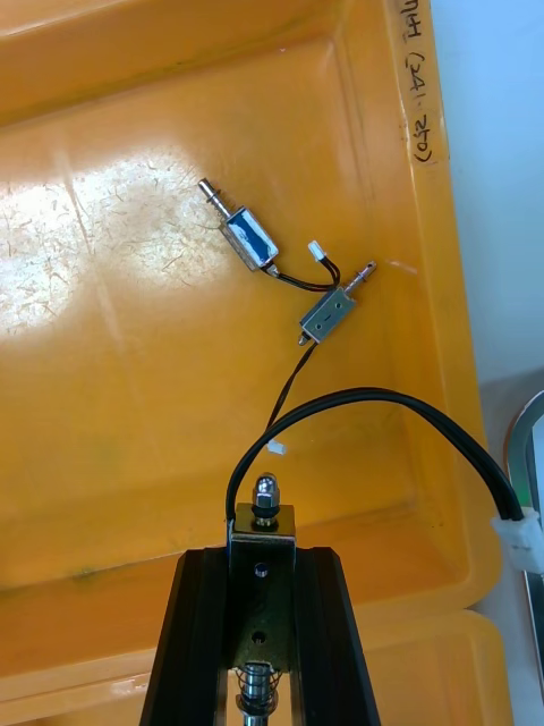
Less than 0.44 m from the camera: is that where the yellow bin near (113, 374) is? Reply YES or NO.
YES

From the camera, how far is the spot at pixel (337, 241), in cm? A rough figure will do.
24 cm

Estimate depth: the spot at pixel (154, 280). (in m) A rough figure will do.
0.25 m

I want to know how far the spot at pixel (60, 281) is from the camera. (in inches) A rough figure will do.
10 in

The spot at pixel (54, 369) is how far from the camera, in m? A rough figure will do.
0.26 m

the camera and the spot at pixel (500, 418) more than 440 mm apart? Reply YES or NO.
NO

